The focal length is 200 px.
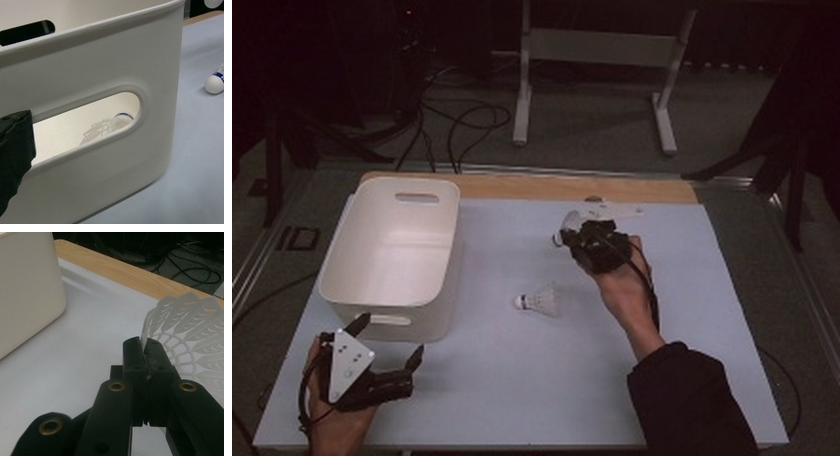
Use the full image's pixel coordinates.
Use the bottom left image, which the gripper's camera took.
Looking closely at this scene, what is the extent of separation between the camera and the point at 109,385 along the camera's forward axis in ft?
0.244

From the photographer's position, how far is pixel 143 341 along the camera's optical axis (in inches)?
4.65

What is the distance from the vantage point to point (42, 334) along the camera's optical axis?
1.017 ft

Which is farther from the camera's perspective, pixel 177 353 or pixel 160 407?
pixel 177 353

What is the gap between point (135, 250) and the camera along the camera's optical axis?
4.826 feet

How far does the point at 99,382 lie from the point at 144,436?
0.083 m

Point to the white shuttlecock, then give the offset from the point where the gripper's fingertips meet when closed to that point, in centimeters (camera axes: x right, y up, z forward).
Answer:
(203, 348), offset (5.7, 0.3, 4.3)

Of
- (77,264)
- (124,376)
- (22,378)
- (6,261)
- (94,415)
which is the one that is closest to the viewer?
(94,415)

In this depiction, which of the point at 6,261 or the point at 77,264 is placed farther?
the point at 77,264

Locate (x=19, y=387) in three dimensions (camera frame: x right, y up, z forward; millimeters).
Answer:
(-115, -54, 257)

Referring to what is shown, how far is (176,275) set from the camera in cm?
146.5

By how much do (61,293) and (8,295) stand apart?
8.2 centimetres

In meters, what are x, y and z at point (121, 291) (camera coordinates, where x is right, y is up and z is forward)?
(0.017, 0.096, 0.370)

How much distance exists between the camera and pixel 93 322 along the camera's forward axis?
32.1cm

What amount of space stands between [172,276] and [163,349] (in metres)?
1.504

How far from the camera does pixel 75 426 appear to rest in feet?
0.201

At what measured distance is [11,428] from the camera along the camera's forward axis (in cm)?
22.6

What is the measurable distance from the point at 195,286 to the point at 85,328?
1.282 metres
